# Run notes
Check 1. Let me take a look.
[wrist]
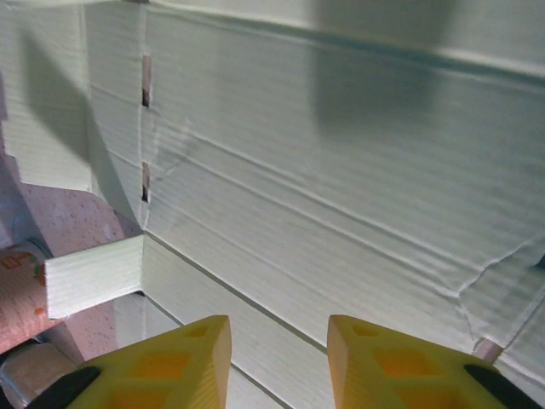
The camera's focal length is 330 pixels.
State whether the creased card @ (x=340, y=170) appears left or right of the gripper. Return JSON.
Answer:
{"value": "right"}
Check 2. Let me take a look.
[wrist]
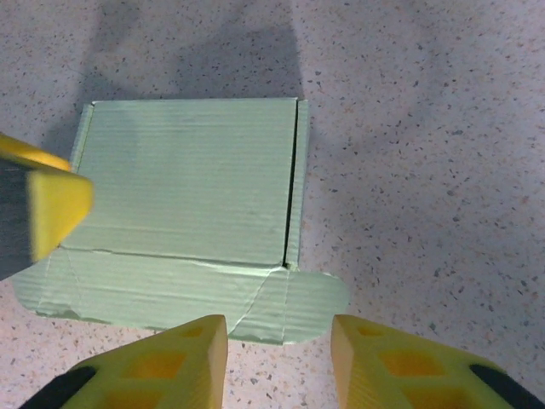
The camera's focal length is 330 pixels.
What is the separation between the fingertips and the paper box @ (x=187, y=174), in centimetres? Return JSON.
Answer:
{"value_cm": 13.1}
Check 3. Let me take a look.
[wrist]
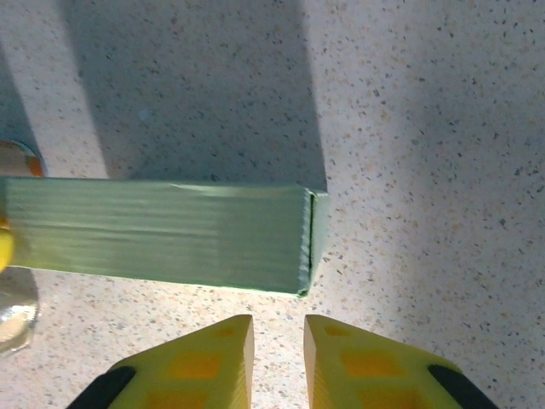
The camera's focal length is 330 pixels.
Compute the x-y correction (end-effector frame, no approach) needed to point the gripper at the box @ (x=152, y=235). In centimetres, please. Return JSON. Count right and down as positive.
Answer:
{"right_cm": -5.0, "down_cm": -0.4}
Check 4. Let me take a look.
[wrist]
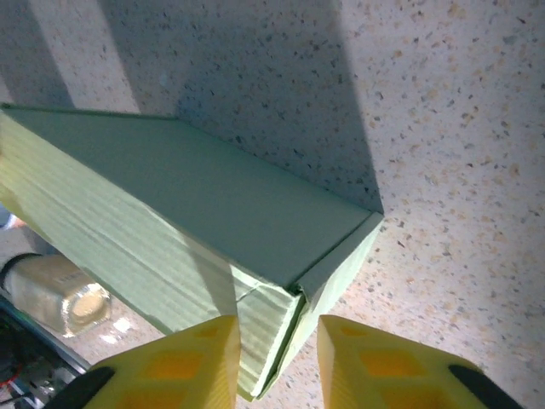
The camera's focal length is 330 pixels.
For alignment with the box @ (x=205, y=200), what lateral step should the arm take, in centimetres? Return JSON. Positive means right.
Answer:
{"right_cm": -2.6}
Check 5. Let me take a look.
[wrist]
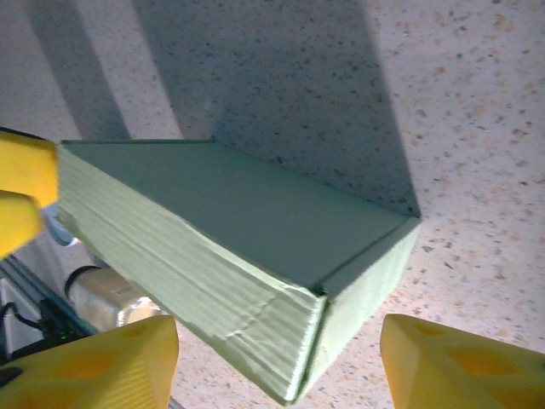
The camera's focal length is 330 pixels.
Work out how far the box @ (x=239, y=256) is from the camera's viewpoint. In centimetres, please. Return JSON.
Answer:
{"value_cm": 10.1}
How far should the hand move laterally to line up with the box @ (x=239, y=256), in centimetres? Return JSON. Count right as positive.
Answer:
{"right_cm": -1.2}
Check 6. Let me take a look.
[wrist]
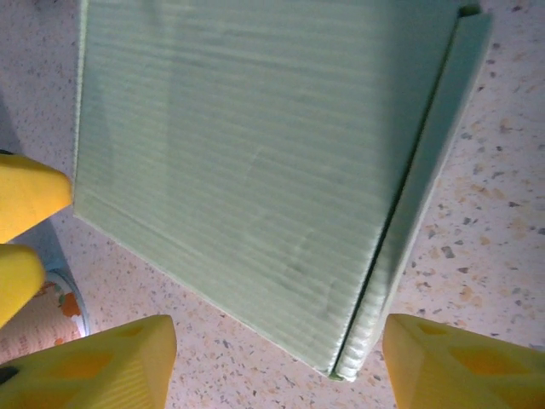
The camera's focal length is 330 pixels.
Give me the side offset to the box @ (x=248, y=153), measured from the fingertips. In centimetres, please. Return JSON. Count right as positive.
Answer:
{"right_cm": -0.9}
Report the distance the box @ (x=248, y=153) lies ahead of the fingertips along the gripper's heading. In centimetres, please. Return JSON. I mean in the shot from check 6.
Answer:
{"value_cm": 3.1}
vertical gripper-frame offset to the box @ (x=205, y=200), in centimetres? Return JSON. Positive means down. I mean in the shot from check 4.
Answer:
{"down_cm": -2.2}
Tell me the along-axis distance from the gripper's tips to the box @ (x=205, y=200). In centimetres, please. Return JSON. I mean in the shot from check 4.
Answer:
{"value_cm": 3.9}
